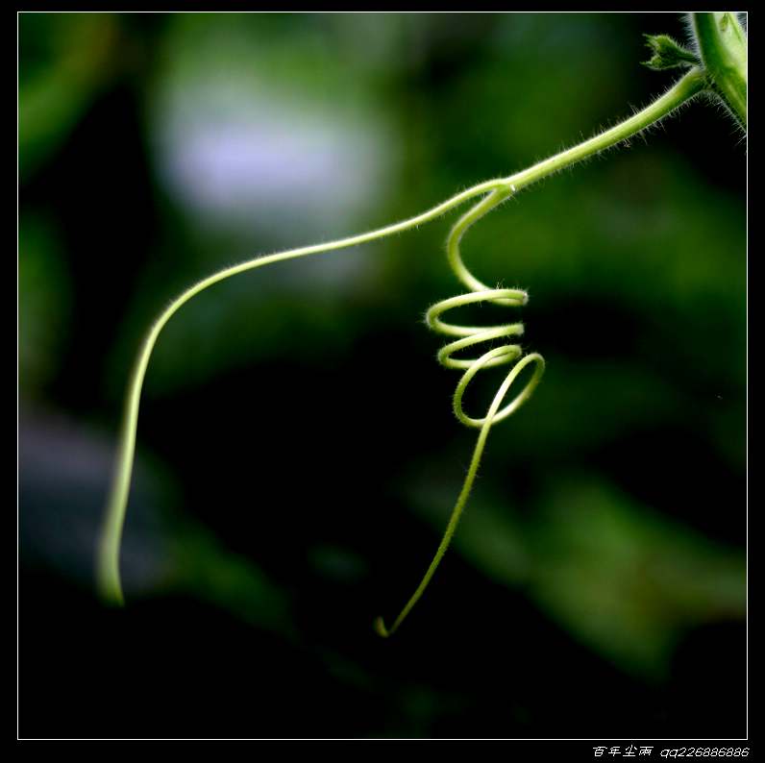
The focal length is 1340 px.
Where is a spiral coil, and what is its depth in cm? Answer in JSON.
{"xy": [475, 366], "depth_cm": 22.0}
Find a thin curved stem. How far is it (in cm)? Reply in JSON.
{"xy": [432, 213], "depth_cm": 20.4}
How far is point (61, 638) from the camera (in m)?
0.308
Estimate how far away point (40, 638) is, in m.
0.305
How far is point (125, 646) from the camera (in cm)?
31.4
